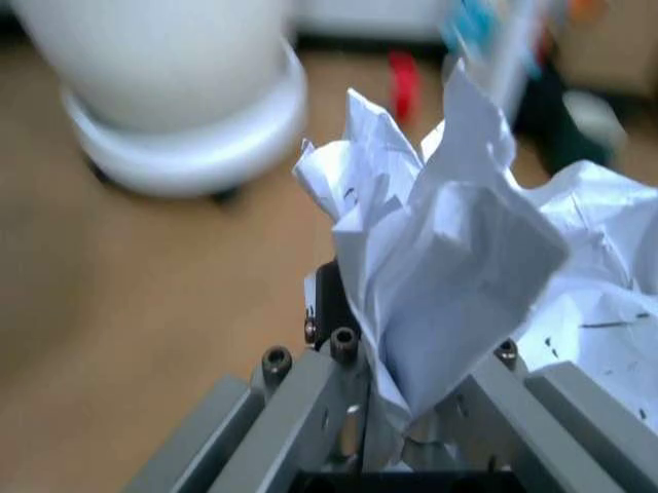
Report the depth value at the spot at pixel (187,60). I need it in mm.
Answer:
383 millimetres
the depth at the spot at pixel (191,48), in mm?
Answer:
378 millimetres
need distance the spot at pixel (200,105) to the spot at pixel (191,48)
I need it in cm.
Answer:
5.2 centimetres
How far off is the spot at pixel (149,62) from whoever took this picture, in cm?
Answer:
37.8 centimetres
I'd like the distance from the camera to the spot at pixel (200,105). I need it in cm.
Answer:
41.5 centimetres
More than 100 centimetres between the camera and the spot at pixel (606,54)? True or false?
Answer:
false
